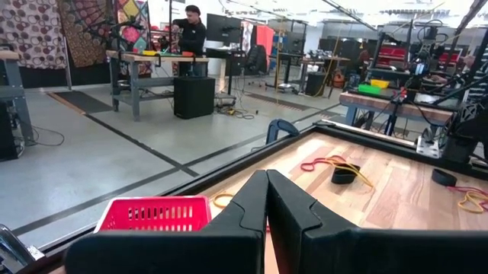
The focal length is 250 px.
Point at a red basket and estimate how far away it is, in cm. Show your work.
Location: (152, 213)
Opposite edges: (102, 214), (210, 213)
Size in pixels = sqrt((210 - 102)^2 + (214 - 213)^2) = 108 px
True size ≈ 11.3 cm
Depth = focal length * true size / size in pixels = 250 * 11.3 / 108 = 26.2 cm
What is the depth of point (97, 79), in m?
4.60
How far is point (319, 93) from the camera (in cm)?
538.9
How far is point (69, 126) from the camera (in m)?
2.93
